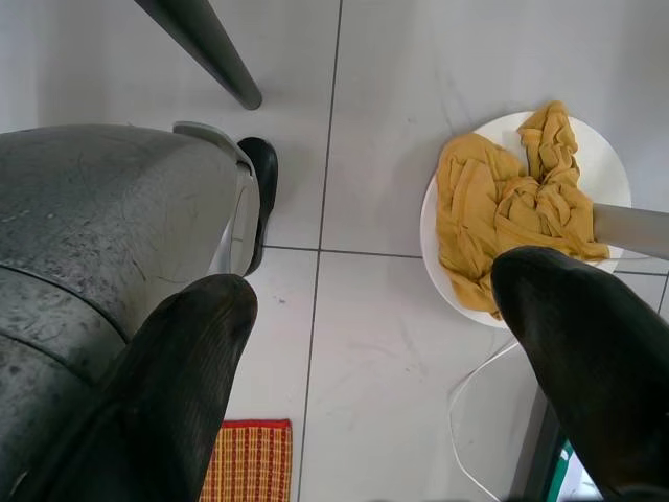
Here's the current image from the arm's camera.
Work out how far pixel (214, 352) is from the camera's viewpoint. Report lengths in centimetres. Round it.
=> Maybe 7 centimetres.
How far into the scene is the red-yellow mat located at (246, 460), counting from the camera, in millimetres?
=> Somewhere near 705 millimetres.
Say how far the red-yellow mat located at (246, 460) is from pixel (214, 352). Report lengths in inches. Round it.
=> I'd say 29 inches.
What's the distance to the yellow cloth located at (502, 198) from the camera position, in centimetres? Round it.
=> Around 51 centimetres.
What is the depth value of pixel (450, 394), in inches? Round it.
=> That's 28 inches.
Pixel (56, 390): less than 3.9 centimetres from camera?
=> no
